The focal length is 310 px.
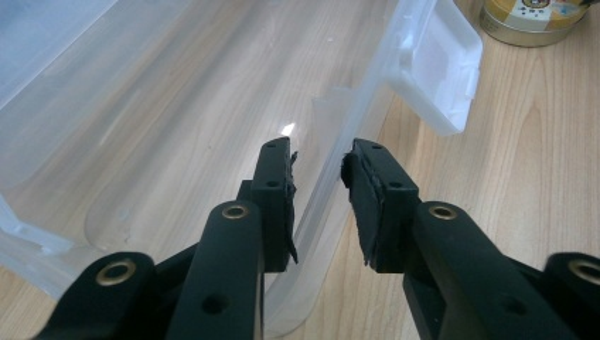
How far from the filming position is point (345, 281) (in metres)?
0.174

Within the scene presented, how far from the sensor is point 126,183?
0.753ft

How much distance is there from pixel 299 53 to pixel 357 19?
0.220 ft

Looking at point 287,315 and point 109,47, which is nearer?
point 287,315

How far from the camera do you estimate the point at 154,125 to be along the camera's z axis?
254mm

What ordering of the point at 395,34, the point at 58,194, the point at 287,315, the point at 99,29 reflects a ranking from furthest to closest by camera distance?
the point at 99,29, the point at 58,194, the point at 287,315, the point at 395,34

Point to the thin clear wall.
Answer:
(333, 116)

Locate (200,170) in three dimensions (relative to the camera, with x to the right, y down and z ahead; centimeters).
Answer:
(-7.3, 0.0, 22.5)

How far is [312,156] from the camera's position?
0.218 m

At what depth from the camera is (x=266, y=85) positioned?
25.8 centimetres

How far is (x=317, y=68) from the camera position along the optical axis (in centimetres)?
26.0

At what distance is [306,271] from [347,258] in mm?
25

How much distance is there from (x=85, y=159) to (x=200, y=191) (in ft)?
0.364

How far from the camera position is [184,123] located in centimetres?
25.0

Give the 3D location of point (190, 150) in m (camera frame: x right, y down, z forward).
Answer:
(-0.084, -0.015, 0.236)

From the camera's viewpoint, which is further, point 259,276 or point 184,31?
point 184,31

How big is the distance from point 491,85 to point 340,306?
192mm

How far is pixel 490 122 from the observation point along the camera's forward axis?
0.211 metres
